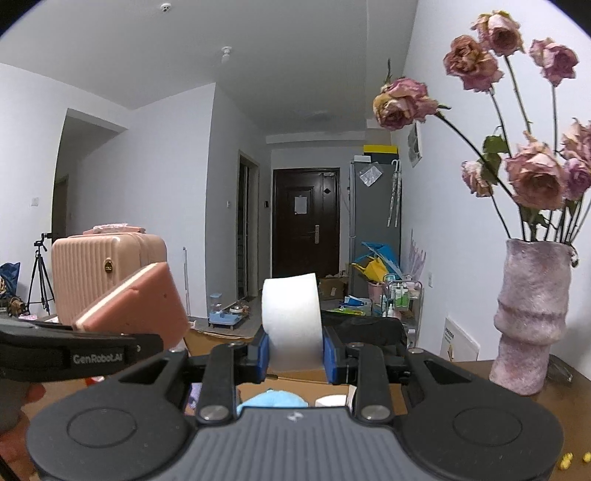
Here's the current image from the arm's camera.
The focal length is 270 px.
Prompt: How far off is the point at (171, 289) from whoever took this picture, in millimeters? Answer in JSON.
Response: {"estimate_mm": 224}

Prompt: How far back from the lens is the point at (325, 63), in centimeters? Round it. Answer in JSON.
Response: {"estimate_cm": 220}

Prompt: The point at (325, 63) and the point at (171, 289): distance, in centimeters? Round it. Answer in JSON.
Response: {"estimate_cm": 288}

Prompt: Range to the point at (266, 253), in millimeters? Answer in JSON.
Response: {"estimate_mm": 4718}

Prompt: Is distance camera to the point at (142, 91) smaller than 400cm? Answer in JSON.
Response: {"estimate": true}

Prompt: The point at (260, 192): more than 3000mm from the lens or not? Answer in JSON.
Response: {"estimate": true}

